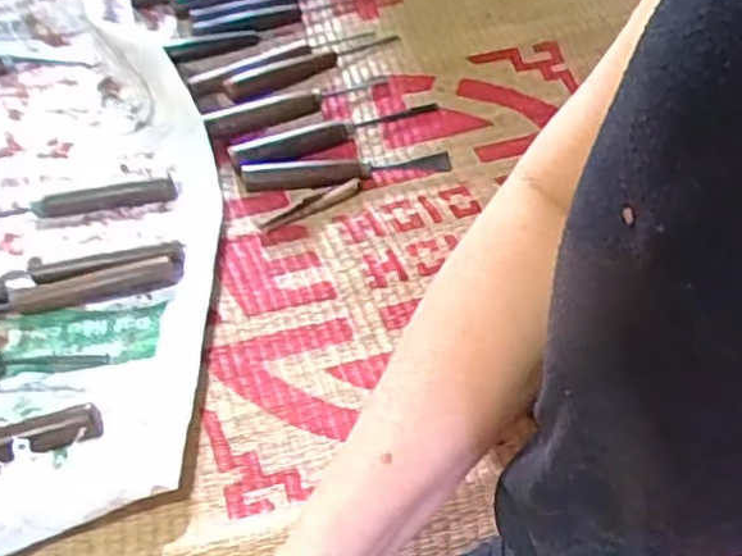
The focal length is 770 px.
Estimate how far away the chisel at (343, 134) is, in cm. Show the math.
Opposite edges: (231, 161), (438, 106)
True size ≈ 18.4 cm
Size in the image = √((438 − 231)² + (161 − 106)²) = 214 px
Distance = focal length × true size / size in the image = 770 × 18.4 / 214 = 66.2 cm
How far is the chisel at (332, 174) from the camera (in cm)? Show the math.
Opposite edges: (240, 179), (452, 166)
True size ≈ 17.5 cm
Size in the image = √((452 − 240)² + (179 − 166)²) = 212 px
Distance = focal length × true size / size in the image = 770 × 17.5 / 212 = 63.6 cm
